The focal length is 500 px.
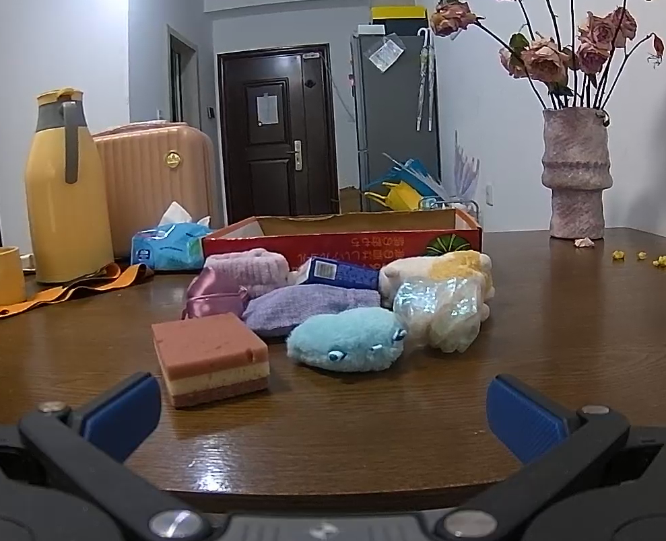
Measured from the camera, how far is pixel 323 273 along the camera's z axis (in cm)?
49.4

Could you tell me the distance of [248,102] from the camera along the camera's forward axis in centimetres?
499.9

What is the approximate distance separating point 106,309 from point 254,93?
15.870 ft

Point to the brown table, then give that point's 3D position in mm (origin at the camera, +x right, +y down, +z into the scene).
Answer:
(627, 333), at (258, 56, 382)

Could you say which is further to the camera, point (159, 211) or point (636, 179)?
point (636, 179)

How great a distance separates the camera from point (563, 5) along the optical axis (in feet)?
3.746

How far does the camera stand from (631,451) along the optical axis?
2.96 inches

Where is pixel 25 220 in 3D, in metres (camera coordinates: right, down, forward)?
(-2.146, -0.340, 3.014)

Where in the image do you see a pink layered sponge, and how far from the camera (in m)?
(210, 357), 0.318 m

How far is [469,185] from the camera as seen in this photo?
256.2 centimetres

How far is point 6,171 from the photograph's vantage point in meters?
2.948

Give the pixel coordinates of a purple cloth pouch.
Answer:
(308, 305)

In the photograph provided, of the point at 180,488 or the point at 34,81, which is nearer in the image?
the point at 180,488

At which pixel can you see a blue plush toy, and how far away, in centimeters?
[347,338], 34.9 centimeters

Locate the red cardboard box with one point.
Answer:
[344, 237]

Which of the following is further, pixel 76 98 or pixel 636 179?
pixel 636 179

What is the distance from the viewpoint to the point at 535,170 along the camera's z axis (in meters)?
1.582

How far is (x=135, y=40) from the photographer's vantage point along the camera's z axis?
2915 mm

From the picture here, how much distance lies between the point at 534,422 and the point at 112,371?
358 mm

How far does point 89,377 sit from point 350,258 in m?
0.314

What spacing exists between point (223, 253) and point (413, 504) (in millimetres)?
423

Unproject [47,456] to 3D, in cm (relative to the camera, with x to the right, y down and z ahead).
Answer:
(-4.6, 3.1, 6.8)

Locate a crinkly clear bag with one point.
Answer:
(438, 305)
